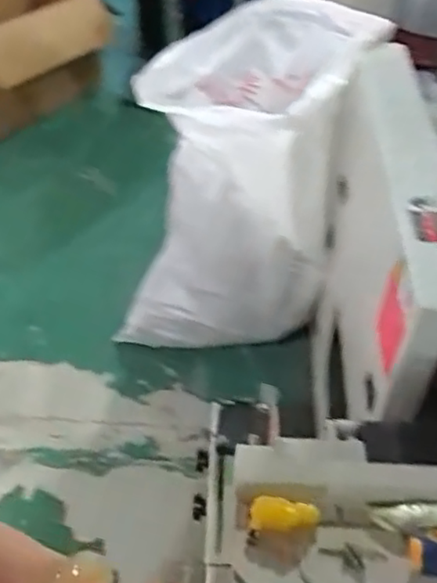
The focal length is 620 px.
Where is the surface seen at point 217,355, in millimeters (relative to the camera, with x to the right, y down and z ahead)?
(-5, 157, 1601)

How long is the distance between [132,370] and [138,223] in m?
0.600

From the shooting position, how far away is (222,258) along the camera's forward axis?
4.508ft

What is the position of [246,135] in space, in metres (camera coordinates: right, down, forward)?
(0.048, -0.274, 1.061)

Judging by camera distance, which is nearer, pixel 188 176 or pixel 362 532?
pixel 362 532

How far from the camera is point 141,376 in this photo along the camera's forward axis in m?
1.600

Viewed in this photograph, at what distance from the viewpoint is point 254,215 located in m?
1.237

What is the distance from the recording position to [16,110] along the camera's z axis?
210.8 centimetres

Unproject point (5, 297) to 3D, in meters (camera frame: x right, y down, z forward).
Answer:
(-0.618, 0.014, 1.790)

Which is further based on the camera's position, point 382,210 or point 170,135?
point 170,135

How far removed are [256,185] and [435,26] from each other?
79.1cm

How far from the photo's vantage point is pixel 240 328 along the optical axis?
58.49 inches

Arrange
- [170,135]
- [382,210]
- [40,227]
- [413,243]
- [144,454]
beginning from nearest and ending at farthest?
[413,243]
[382,210]
[144,454]
[40,227]
[170,135]

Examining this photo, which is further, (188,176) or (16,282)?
(16,282)

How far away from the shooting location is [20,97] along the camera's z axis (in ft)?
6.804

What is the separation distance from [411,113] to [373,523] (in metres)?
0.807

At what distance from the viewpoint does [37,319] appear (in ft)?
5.605

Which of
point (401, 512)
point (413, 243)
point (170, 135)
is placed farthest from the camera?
point (170, 135)

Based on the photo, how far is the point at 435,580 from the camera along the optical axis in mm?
478

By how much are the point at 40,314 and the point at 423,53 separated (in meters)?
1.179

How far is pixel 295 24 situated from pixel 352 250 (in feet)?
1.570

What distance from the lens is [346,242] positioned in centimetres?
120.3

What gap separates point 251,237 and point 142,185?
1036mm
